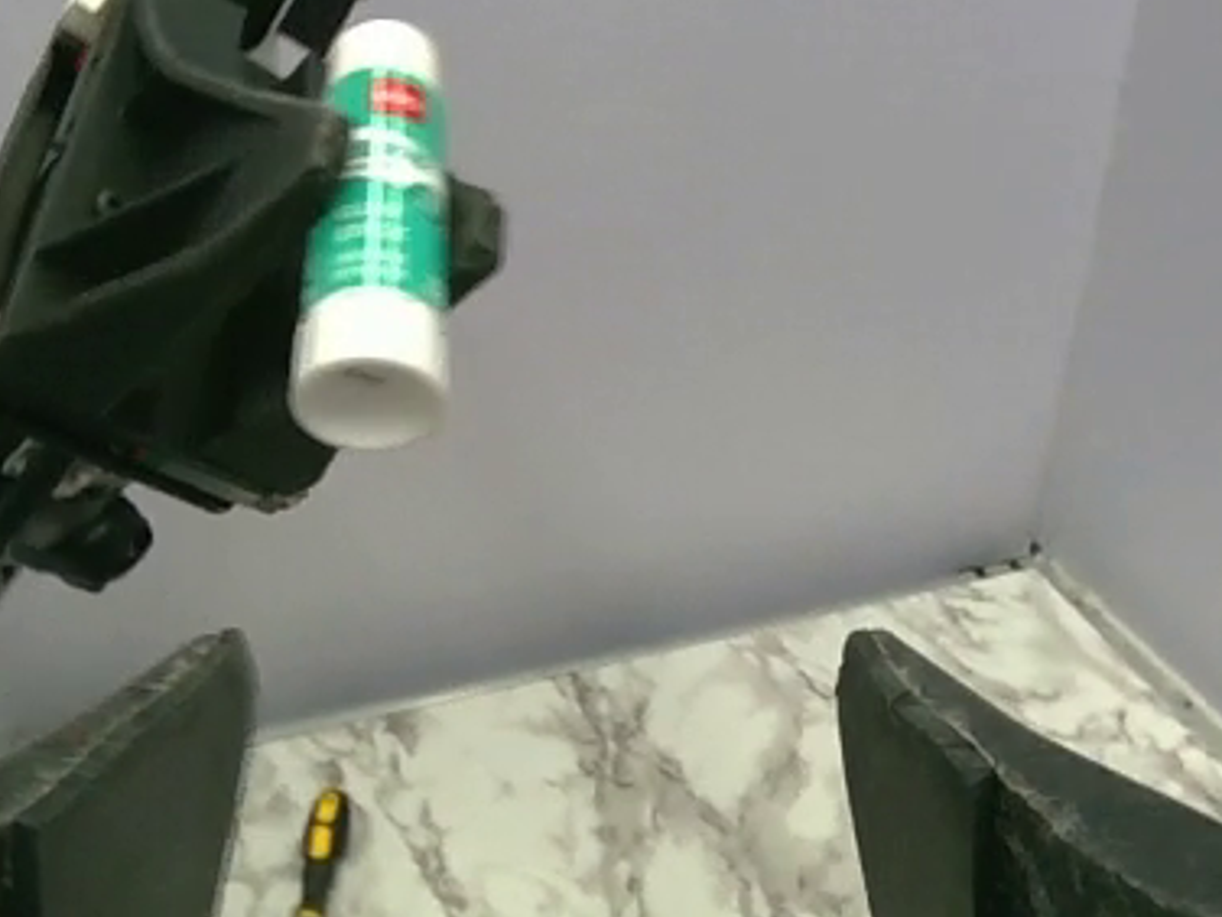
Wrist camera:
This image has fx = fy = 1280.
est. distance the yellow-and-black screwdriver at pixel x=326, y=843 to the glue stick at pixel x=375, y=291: 60.5cm.
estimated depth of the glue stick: 16.6cm.
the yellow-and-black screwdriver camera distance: 71.6cm.
